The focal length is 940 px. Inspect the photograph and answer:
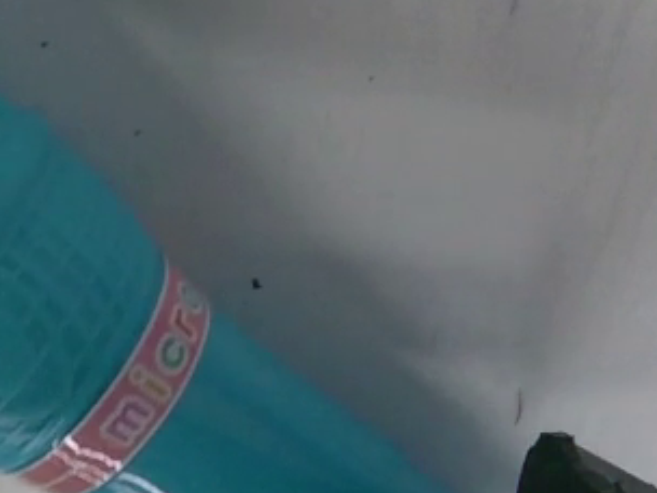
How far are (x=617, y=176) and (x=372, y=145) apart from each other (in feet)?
0.121

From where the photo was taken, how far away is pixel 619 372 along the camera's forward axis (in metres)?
0.162

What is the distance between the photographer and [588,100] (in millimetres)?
139

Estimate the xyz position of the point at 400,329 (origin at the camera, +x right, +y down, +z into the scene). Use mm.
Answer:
(12, 14, 156)

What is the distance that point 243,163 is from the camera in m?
0.141

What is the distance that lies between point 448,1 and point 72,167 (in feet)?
0.180

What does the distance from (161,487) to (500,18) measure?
78 mm

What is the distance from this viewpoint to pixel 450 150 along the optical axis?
0.141 metres

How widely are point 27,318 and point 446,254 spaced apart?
0.226 feet

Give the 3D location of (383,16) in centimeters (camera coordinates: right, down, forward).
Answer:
(0.7, -3.1, 13.1)

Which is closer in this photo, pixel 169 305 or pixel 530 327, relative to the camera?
pixel 169 305

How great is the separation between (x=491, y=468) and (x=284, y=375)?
57 millimetres

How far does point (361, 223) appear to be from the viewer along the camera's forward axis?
0.146 meters

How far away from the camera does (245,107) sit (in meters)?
0.137

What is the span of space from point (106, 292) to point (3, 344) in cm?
1.4

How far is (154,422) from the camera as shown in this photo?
11.7cm

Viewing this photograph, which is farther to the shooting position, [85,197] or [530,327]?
[530,327]

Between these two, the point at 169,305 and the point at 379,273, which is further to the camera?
the point at 379,273

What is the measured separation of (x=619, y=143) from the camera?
0.142 m

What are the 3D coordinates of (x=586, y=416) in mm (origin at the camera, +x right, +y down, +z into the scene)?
(45, 30, 167)

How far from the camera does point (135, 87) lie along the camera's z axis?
0.441 ft
